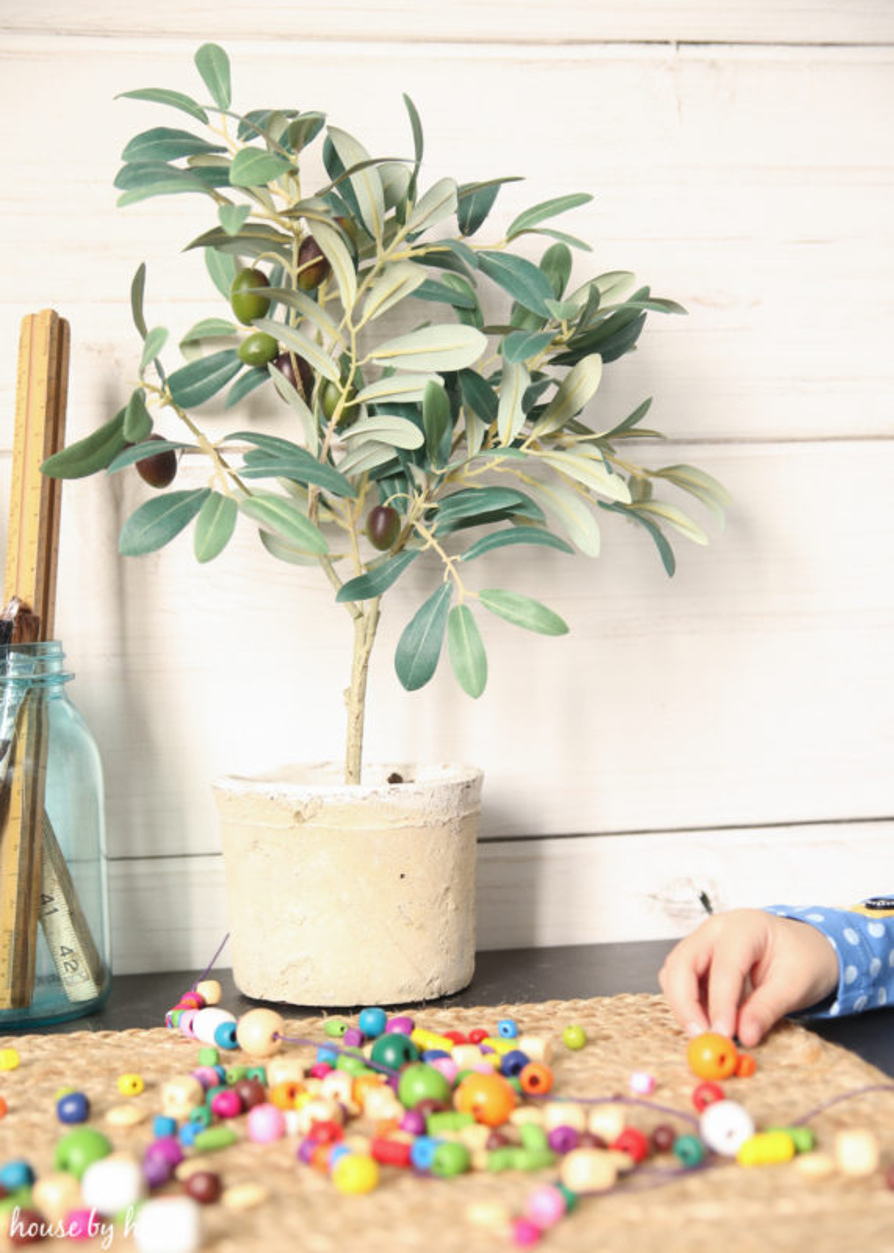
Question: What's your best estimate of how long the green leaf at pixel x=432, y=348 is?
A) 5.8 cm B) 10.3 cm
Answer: A

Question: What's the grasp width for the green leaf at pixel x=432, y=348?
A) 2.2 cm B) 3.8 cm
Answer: A

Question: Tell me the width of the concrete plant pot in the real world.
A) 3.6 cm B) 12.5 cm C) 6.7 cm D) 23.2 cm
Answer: B

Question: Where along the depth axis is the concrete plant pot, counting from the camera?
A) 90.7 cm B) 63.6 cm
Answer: A

